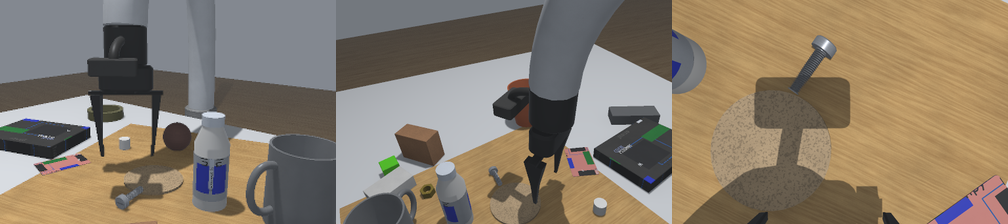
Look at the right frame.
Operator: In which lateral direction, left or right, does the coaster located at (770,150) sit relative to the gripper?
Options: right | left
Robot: left
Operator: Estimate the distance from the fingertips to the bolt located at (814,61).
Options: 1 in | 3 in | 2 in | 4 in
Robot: 4 in
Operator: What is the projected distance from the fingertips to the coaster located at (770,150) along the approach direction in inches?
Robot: 1 in
